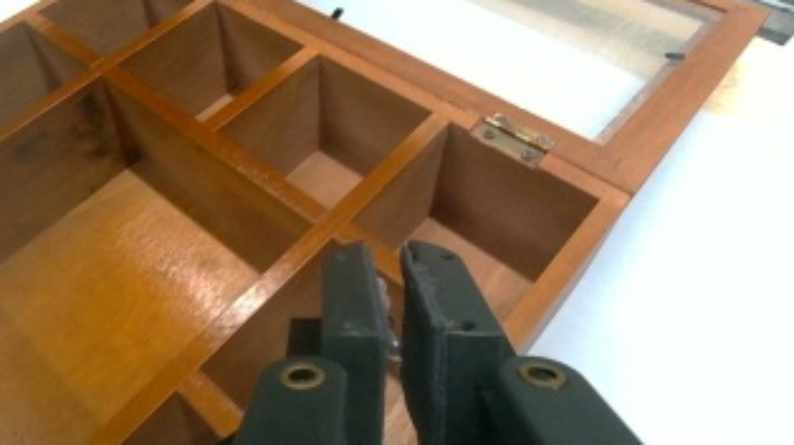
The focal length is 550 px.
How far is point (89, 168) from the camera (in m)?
0.242
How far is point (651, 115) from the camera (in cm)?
20.4
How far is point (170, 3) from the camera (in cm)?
27.2
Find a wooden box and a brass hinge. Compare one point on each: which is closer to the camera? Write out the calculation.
Wooden box: at (84, 198), depth ≈ 24.9 cm
Brass hinge: at (506, 137), depth ≈ 18.9 cm
Comparison: 18.9 < 24.9
Closer to the camera: brass hinge
